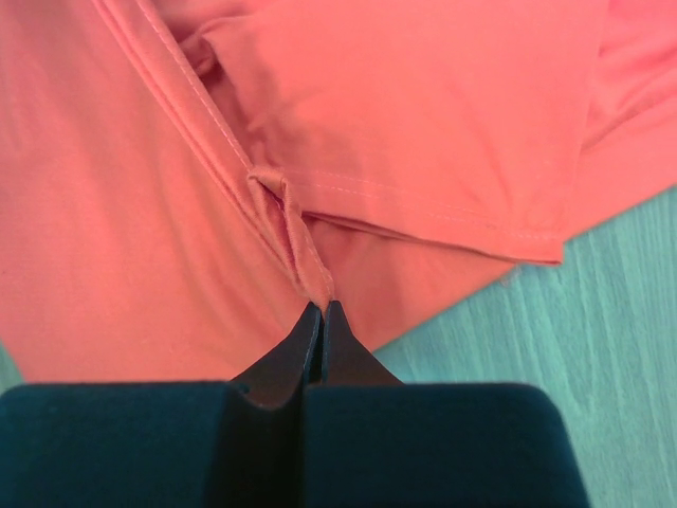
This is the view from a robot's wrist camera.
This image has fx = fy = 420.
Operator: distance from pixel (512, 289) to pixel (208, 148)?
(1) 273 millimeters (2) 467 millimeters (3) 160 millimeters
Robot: 3
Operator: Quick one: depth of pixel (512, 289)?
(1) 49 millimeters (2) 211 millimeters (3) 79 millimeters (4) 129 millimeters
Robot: 2
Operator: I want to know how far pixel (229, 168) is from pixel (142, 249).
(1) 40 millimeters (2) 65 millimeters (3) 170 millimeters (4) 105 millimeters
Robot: 2
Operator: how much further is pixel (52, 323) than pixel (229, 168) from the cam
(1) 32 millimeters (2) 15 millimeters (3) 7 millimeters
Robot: 1
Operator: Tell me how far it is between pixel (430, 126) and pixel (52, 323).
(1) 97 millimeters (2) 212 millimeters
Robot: 2
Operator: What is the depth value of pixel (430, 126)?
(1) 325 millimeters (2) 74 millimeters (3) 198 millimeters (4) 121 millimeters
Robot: 3
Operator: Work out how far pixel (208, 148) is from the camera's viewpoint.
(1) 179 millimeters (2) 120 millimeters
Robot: 1
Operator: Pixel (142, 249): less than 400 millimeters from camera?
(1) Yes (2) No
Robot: 1
